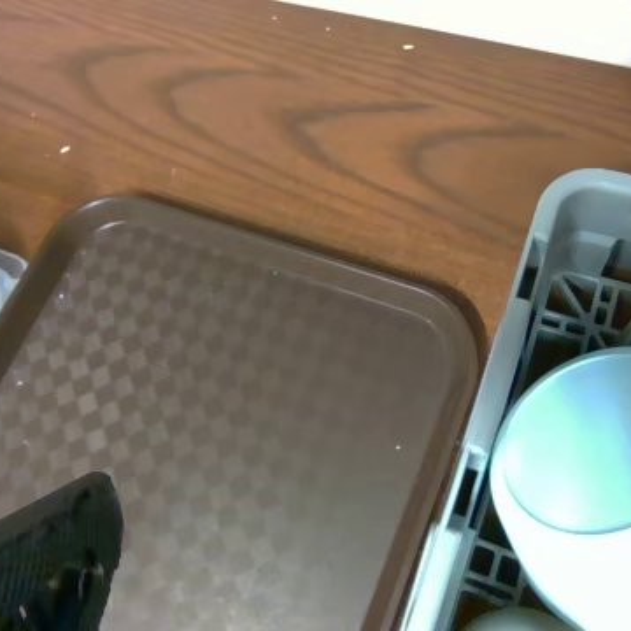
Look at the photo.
Relative to my fingertips, how far to the side is the light blue bowl near <624, 465> (inches)? Just the number. Count left as positive. -3
Along the approach direction, how far is the light blue bowl near <624, 465> past the fingertips (inches)? Just the number. 4
